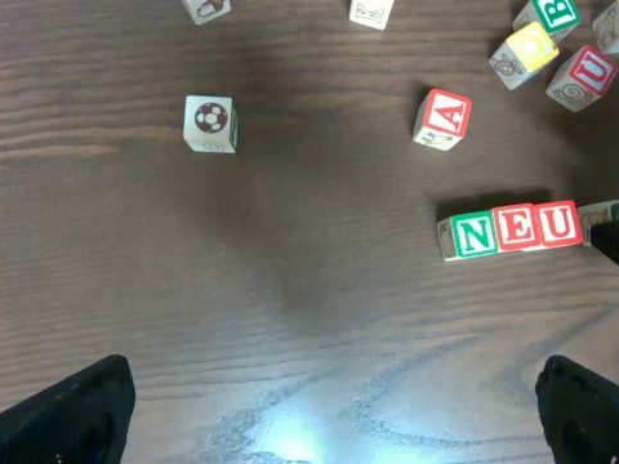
How far is the spot at pixel <187, 43> from where the picture was taken? Answer in a sentence. It's roughly 31.6 cm from the lens.
Estimate the camera's range to the spot at pixel <12, 59>. Answer in a sentence. That's 31.2 cm.
Determine whether the spot at pixel <290, 392> is located at a distance greater than 60 cm from the camera. No
I want to know how far the spot at pixel <203, 340> is from the camera. Tell me briefly. 29.1 cm from the camera.
Now find how far the spot at pixel <203, 340> is from the spot at pixel <290, 392>. Tell me briefly. Roughly 7.0 cm.
the depth at the spot at pixel <159, 298>? Tell me briefly. Somewhere near 29.4 cm.
What depth would a depth sensor at the camera report for the spot at pixel <47, 143>? Tell me briefly. 30.5 cm or so.
